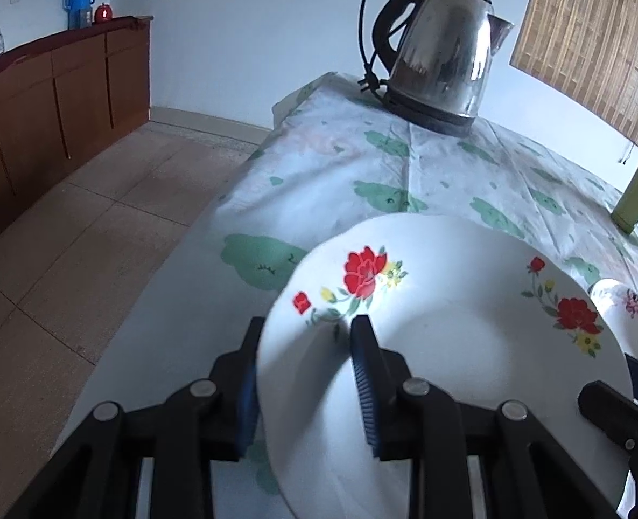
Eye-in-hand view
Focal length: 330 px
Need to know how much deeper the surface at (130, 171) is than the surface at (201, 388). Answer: approx. 146.1 cm
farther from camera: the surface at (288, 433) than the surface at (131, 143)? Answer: no
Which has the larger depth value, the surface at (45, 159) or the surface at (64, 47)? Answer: the surface at (45, 159)
